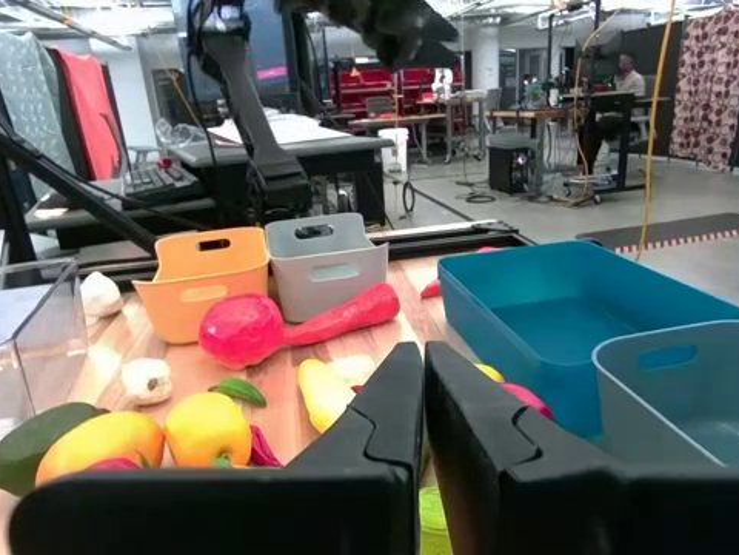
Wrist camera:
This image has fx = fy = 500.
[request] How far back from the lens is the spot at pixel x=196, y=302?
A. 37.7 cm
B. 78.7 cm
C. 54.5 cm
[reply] C. 54.5 cm
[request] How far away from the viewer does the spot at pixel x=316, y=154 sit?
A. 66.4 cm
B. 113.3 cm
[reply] B. 113.3 cm
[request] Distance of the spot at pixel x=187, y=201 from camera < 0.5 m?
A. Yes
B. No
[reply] B. No
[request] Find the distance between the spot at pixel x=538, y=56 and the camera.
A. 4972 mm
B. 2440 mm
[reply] A. 4972 mm
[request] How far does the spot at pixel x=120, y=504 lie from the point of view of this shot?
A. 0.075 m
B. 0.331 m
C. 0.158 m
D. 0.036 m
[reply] D. 0.036 m
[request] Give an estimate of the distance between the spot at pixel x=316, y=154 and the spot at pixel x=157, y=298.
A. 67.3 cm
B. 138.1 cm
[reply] A. 67.3 cm
